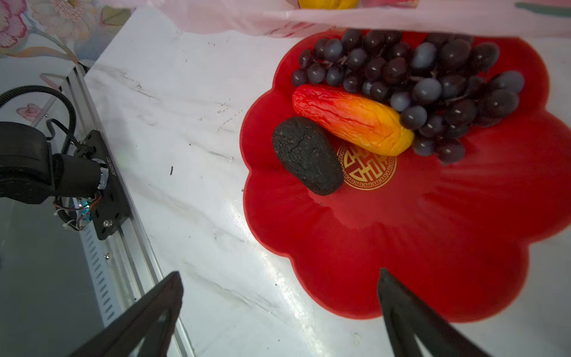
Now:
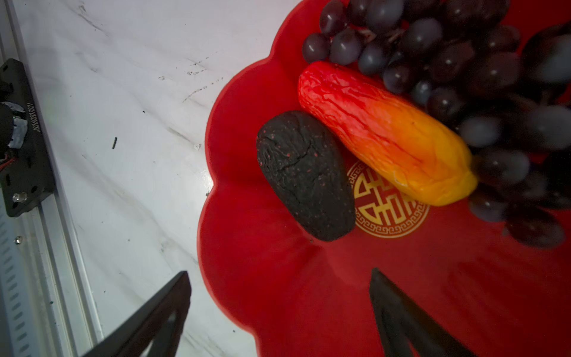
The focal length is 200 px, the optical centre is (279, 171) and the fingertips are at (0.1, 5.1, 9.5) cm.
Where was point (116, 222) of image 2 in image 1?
[179, 226]
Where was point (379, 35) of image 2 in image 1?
[335, 62]
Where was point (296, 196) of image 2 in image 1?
[302, 166]
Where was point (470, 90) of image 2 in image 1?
[387, 80]
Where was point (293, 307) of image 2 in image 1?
[313, 244]
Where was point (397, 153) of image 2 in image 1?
[358, 126]
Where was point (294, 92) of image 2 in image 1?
[291, 106]
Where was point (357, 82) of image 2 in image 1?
[326, 90]
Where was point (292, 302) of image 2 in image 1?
[312, 241]
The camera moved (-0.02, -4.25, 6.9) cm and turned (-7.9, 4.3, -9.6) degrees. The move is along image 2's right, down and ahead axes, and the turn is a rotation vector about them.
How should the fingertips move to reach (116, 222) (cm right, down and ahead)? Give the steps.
In image 1: (179, 226)
Lens distortion: small
Without the rotation = (179, 226) rotated by (7.9, -4.3, 9.6) degrees = (156, 180)
Parallax in y = 180 - 222 = -42 px
Pixels from centre = 180 - 171 = 9 px
Depth = (focal length * move down - pixels from centre * move ahead) / parallax = (200 * (-4.25) - 9 * 6.9) / (-42) = (-850 - 62.1) / (-42) = -912.1 / (-42) = 21.7 cm
Right of the camera ≈ -17.7 cm
Down from the camera ≈ 5.2 cm
Offset = (right, down, depth) - fingertips = (-17.7, 5.2, 21.7) - (0.1, 5.1, 9.5) = (-17.8, 0.1, 12.2) cm
Is that point where the fingertips would close? no
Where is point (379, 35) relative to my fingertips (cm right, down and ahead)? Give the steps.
In image 1: (335, 62)
Lens distortion: small, but non-square pixels can throw off triangulation
Depth ≈ 11.6 cm
Right of the camera ≈ 5.9 cm
Down from the camera ≈ -7.4 cm
Offset = (right, down, depth) - fingertips = (5.9, -7.4, 11.6) - (0.1, 5.1, 9.5) = (5.8, -12.5, 2.1) cm
Is that point where the fingertips would close? no
